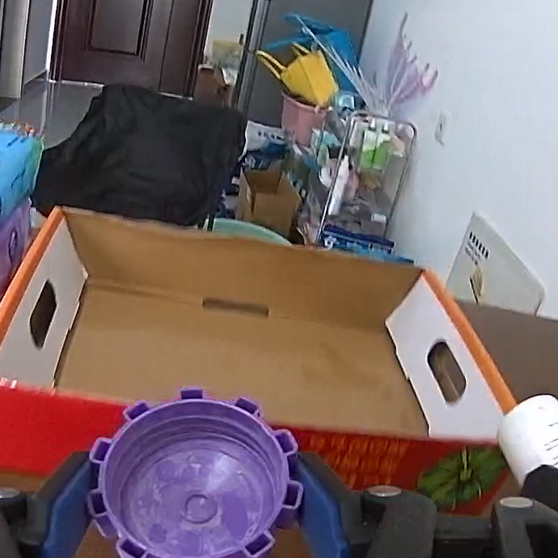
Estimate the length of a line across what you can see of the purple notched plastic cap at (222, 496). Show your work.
True size ≈ 4.9 cm
Opposite edges: (90, 467), (297, 513)
Size in the image = √((297 - 90)² + (513 - 467)²) = 212 px
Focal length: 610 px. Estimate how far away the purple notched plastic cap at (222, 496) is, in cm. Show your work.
Depth = focal length × true size / size in the image = 610 × 4.9 / 212 = 14.1 cm
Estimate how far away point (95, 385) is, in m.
0.415
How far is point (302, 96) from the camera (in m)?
2.500
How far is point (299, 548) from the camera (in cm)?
32.4
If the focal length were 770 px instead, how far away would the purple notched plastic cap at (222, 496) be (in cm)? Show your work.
Depth = focal length × true size / size in the image = 770 × 4.9 / 212 = 17.8 cm
